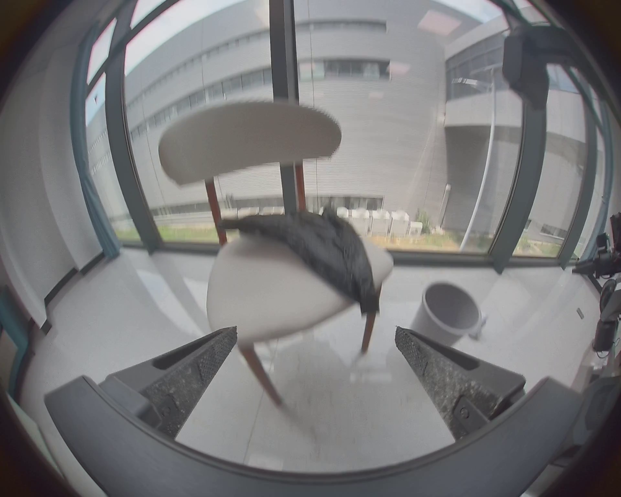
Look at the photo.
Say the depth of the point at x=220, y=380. 487 mm
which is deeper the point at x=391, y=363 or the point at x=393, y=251 the point at x=393, y=251
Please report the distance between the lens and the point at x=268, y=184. 907 mm
